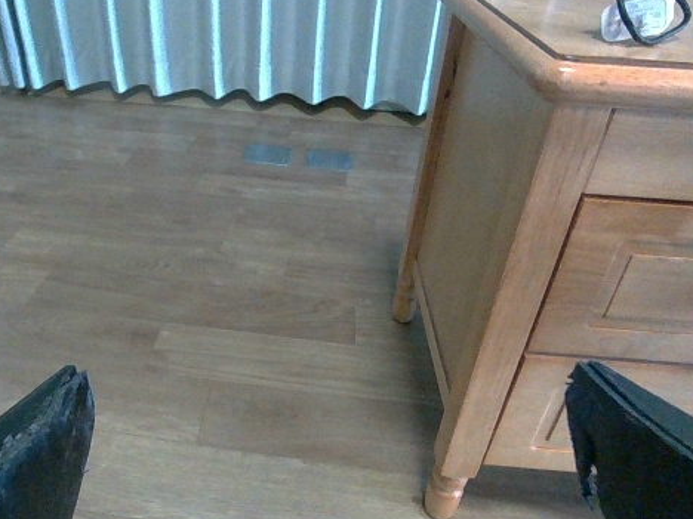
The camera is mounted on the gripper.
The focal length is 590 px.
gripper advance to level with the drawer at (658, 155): 30.7cm
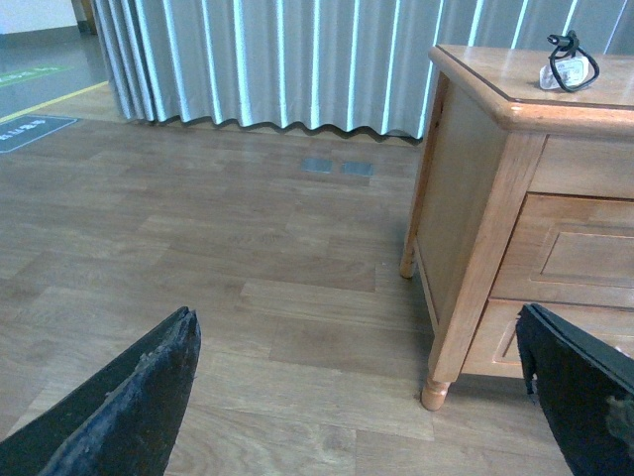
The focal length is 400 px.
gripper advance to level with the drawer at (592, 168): 30.7cm
